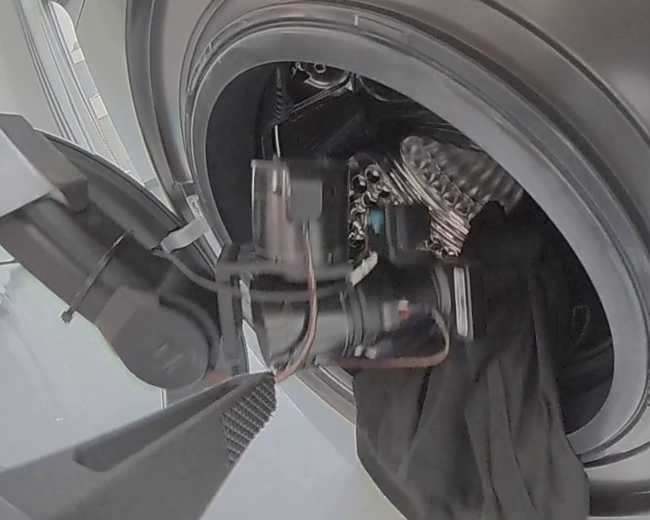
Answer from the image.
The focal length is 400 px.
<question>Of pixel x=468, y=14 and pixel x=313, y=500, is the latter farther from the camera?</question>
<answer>Yes</answer>
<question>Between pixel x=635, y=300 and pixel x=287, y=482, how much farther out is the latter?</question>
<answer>59.4 cm</answer>
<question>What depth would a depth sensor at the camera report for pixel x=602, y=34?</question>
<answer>6.7 cm</answer>
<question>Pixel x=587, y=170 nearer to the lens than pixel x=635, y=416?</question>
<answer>Yes</answer>
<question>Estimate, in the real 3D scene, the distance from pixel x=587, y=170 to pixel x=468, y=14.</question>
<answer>5.7 cm</answer>
